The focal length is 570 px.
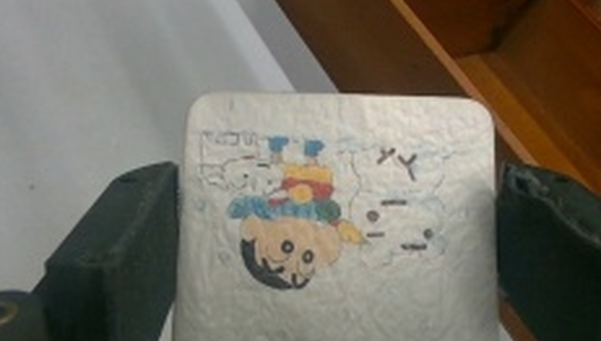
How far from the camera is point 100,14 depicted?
227 mm

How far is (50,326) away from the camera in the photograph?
65 mm

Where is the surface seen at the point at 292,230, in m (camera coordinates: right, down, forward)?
(-0.001, 0.009, 0.088)

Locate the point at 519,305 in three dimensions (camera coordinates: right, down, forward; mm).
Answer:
(32, 20, 85)

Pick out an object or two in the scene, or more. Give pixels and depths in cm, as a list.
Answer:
- square white tile (334, 259): 8.7 cm

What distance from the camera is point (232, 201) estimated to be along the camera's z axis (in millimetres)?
88

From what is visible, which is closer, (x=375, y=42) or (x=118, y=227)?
(x=118, y=227)

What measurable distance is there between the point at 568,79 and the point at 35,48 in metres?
0.253

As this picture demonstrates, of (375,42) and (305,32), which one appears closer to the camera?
(375,42)

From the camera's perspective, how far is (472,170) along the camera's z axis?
0.298 feet

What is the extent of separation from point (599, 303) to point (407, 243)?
0.094ft

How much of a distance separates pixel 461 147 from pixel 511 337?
0.143m

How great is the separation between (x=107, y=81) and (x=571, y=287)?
0.178 m

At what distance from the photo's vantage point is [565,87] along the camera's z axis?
0.297m

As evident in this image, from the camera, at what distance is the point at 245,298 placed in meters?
0.086

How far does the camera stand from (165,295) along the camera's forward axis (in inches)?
3.23

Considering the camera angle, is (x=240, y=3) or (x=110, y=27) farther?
(x=240, y=3)

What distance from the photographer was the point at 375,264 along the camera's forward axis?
0.087 meters
